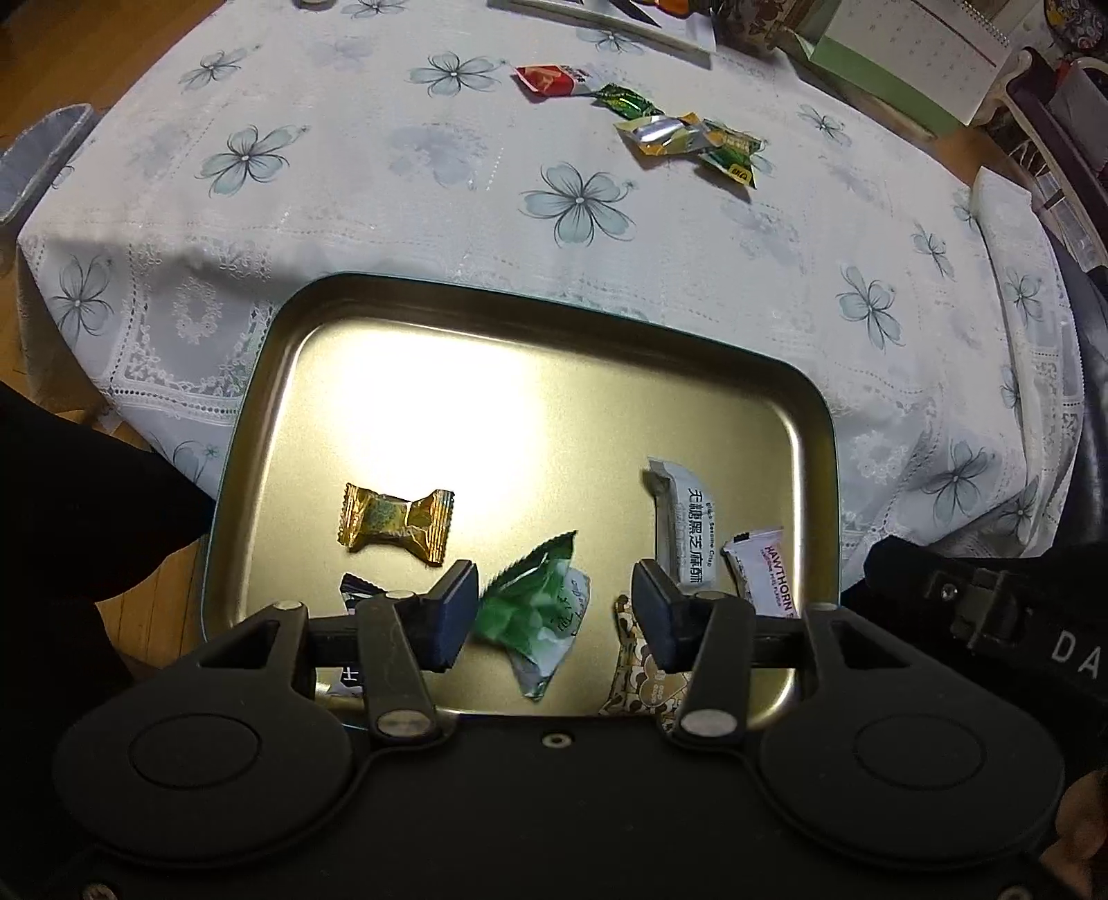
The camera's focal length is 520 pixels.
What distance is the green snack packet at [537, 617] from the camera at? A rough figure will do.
Approximately 22 cm.
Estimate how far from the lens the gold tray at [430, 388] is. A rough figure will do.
Approximately 26 cm.
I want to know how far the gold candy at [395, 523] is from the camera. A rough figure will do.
Approximately 22 cm.
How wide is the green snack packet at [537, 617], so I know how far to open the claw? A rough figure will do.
Approximately 5 cm.
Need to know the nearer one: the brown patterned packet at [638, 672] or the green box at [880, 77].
The brown patterned packet.
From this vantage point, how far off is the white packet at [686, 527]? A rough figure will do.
Approximately 24 cm.
